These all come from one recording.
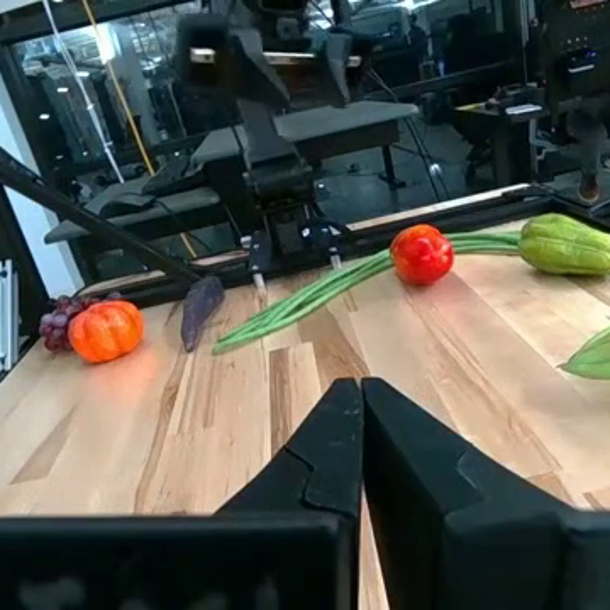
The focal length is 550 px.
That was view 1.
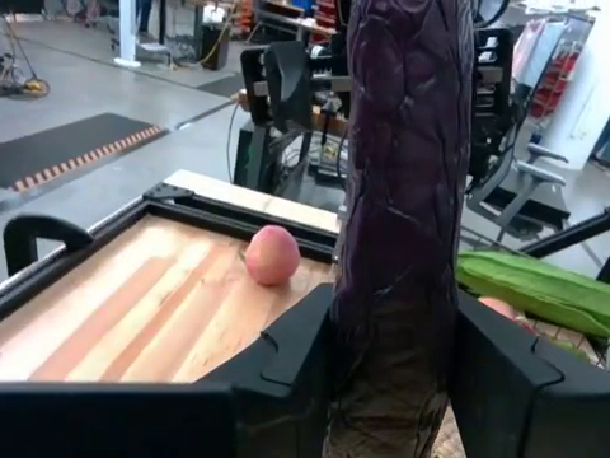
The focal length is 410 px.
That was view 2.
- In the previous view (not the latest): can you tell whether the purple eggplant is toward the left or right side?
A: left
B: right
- A: left
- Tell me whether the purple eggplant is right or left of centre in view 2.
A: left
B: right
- B: right
